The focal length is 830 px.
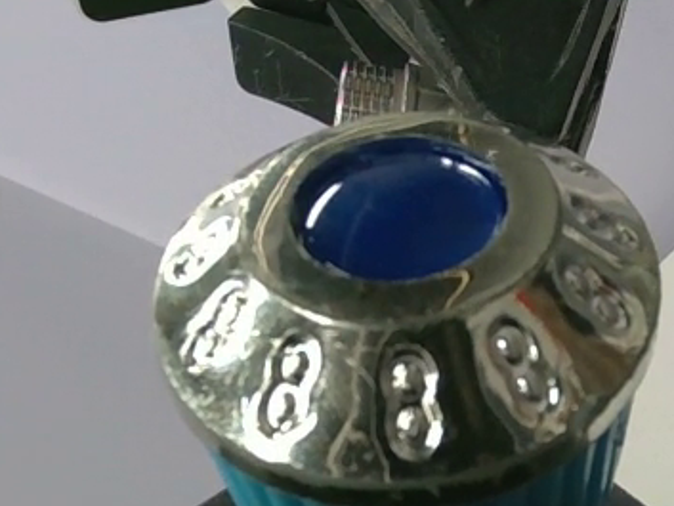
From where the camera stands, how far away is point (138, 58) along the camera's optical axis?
0.84 m

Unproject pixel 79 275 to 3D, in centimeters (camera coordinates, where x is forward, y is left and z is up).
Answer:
(94.0, 26.9, -2.7)

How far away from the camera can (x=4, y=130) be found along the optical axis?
3.062 feet

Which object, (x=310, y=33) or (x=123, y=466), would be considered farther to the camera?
(x=123, y=466)

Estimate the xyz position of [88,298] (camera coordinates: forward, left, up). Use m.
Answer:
(0.925, 0.256, -0.051)

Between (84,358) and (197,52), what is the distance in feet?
1.06

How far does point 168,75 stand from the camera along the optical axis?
2.779 ft

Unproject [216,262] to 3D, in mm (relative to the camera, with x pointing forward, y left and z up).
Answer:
(64, 9, -1)

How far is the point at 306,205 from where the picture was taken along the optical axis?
6.4cm

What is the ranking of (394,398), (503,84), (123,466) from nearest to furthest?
(394,398) < (503,84) < (123,466)

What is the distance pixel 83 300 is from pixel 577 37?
836 millimetres

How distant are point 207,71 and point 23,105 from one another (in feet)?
0.67

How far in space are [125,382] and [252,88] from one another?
691 millimetres

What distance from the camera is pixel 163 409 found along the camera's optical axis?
0.88m

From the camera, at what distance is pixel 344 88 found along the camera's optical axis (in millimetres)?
184

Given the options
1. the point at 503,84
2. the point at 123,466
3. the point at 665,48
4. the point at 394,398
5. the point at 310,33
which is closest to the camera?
the point at 394,398

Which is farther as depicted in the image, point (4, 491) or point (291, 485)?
point (4, 491)

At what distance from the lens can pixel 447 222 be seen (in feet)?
0.21

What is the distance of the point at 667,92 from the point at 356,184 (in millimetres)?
786

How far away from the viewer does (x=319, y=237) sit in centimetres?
6.3

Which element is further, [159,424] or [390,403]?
[159,424]

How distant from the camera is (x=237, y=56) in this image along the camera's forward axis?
234 mm

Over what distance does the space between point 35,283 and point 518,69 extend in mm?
842
